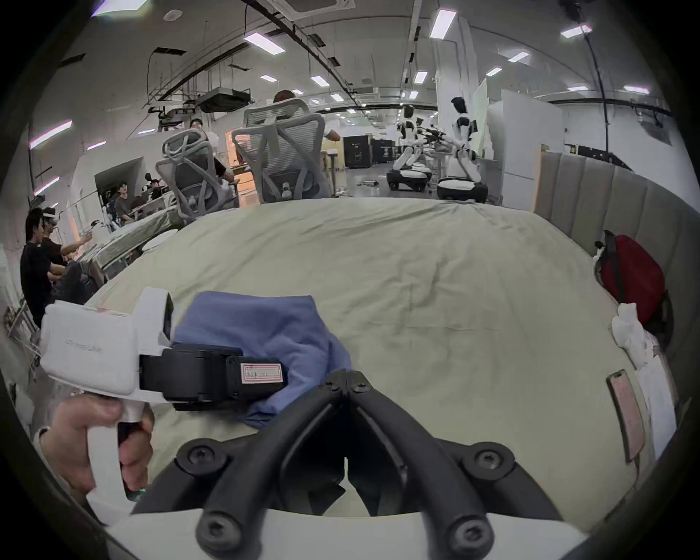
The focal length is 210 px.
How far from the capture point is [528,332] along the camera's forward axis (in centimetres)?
23.6

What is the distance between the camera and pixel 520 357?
0.207 meters

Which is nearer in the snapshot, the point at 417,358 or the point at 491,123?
the point at 417,358

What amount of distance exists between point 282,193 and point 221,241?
1.987 ft

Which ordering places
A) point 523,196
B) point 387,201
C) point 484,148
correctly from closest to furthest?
1. point 387,201
2. point 523,196
3. point 484,148

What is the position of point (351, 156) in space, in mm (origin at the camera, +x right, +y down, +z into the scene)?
(39, -4513, 6708)

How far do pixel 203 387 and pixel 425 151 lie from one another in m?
3.940

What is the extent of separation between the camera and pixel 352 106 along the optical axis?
5925 millimetres

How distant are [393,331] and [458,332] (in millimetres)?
94

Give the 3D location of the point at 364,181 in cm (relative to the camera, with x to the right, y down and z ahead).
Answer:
(31.3, -212.4, 413.9)

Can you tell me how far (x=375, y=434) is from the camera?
63 mm

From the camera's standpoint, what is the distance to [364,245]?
50.3 centimetres

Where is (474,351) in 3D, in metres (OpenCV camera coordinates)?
(0.163, 0.094, 0.231)

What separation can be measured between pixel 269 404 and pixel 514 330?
33.8cm

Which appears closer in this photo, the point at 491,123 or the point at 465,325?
the point at 465,325

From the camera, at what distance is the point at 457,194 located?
234.1cm

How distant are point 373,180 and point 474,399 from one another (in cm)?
448.0

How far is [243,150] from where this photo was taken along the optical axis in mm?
894

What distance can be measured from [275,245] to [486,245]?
1.896 feet

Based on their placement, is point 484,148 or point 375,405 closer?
point 375,405

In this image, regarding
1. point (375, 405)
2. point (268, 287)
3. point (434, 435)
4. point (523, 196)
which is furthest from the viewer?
point (523, 196)

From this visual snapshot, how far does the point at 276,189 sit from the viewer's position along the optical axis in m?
1.108

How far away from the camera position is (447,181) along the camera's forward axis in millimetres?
2440
